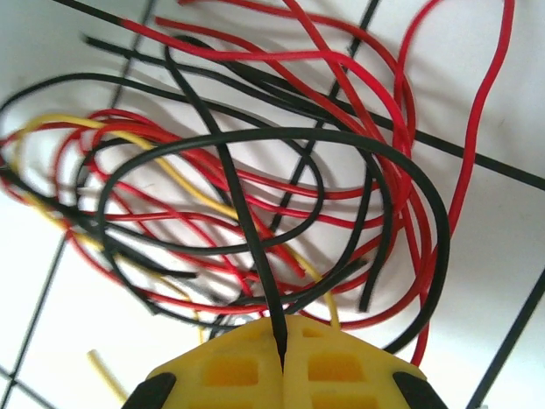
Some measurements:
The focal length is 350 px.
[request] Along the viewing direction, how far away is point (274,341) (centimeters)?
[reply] 7.5 cm, roughly.
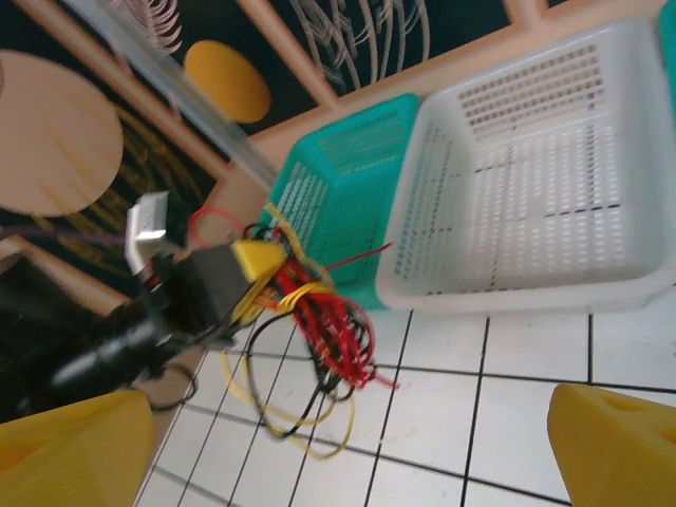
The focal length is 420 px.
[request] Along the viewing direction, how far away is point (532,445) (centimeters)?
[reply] 36.9 cm, roughly.
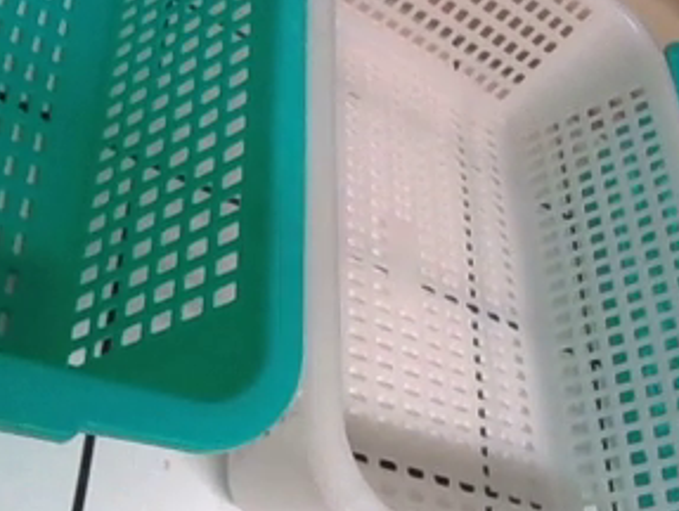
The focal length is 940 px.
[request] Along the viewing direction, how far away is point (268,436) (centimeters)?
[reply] 28.9 cm, roughly.
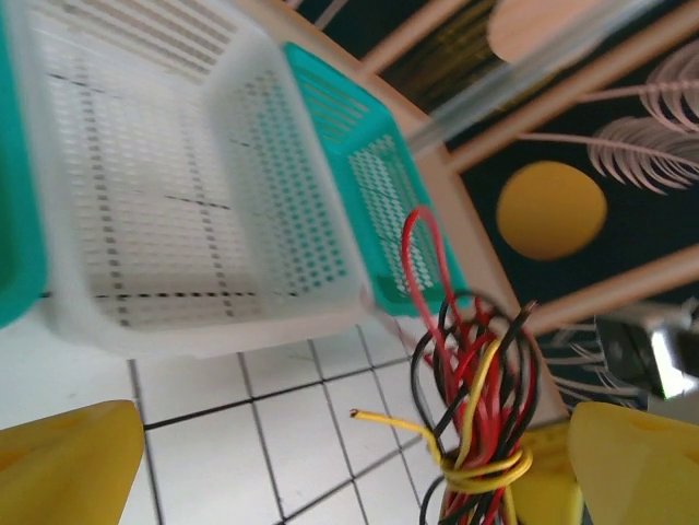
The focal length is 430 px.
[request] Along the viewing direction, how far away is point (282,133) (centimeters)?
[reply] 45.6 cm, roughly.
